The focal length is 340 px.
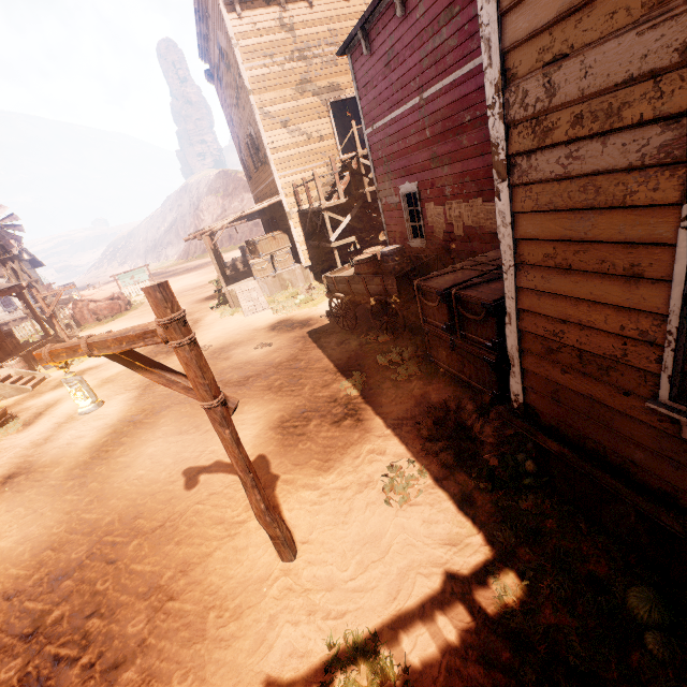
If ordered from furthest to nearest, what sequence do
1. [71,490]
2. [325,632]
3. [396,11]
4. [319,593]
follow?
[396,11] → [71,490] → [319,593] → [325,632]

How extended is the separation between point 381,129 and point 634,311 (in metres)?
9.31

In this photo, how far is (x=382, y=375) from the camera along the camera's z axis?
7.26 metres

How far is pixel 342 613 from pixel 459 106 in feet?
27.3

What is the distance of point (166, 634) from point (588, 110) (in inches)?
229

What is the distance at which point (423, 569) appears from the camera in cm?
355

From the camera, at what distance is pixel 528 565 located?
324cm

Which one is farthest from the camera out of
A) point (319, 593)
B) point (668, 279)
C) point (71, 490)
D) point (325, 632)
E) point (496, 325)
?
point (71, 490)

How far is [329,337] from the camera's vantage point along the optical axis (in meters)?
9.99

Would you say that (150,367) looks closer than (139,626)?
Yes

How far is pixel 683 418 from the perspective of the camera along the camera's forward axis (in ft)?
6.90

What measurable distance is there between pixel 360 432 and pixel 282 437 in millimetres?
1466

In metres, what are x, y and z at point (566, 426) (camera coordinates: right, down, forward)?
(2.07, 0.77, 3.19)

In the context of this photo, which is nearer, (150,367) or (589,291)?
(589,291)

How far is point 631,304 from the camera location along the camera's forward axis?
7.30ft

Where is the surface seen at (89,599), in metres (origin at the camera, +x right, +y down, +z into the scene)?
(-3.17, 3.19, 4.29)

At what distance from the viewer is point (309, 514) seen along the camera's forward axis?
4.52 metres

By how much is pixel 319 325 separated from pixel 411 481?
7199mm

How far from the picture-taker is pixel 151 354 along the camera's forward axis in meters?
13.2

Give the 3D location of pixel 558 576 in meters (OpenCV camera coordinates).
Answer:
(1.92, 2.08, 3.06)

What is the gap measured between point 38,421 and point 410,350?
11.0 m

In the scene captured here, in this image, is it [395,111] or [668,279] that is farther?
[395,111]

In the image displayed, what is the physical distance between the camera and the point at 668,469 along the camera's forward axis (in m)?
2.42
